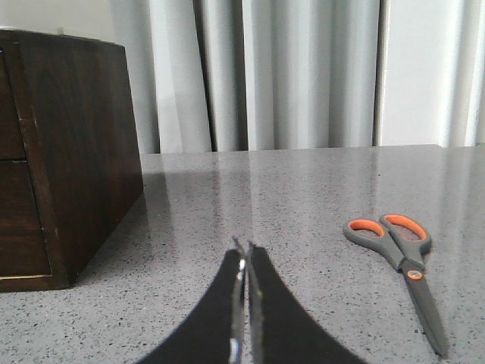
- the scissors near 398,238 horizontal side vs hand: right
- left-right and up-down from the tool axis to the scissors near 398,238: right: 0.15 meters and down: 0.11 meters
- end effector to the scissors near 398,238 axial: 0.21 meters
